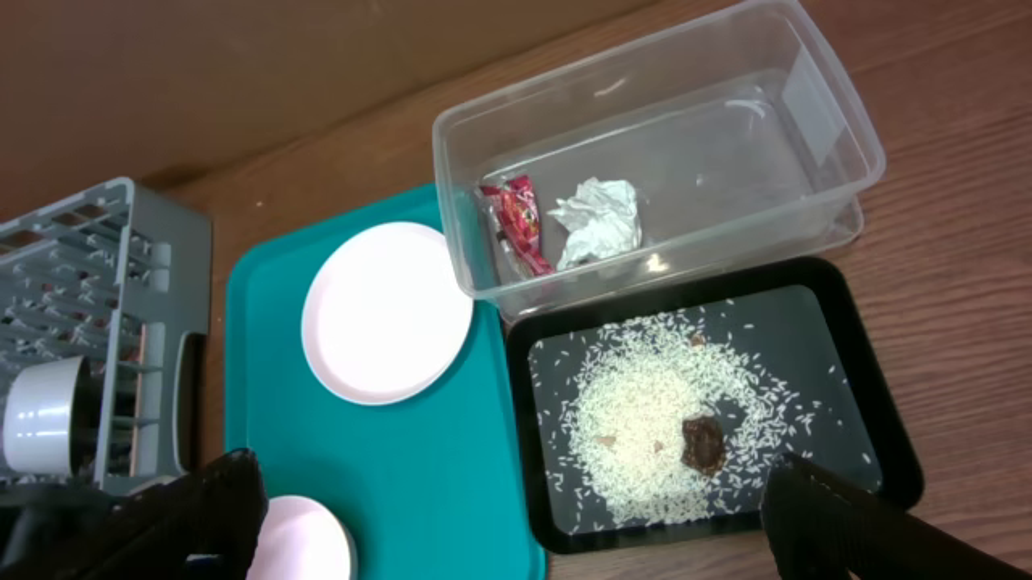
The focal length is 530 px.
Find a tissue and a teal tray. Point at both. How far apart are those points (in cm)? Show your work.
Tissue: pixel (597, 215), depth ≈ 45.0 cm
Teal tray: pixel (407, 464), depth ≈ 47.7 cm
Offset in the image plane ≈ 28.1 cm
Depth offset = 47.7 - 45.0 = 2.7 cm
Total distance = √(offset in the image plane² + depth offset²) = √(28.1² + 2.7²) = 28.2 cm
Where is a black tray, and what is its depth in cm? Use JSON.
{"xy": [818, 352], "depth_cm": 41.0}
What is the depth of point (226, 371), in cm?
55.3
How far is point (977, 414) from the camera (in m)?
0.37
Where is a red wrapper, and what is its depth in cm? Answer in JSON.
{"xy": [513, 200], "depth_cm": 51.2}
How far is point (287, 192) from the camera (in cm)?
63.6
